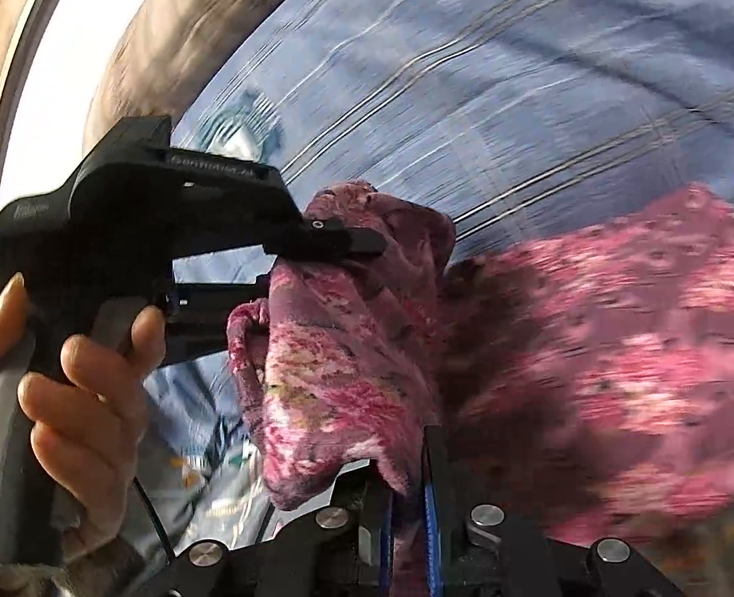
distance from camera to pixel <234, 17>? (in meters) 0.375
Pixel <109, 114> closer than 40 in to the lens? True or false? True.
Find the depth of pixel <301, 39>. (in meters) 0.332
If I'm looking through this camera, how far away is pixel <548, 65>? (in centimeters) 24.5
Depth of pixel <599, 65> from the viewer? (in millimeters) 229
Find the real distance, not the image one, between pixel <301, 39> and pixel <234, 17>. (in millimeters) 129
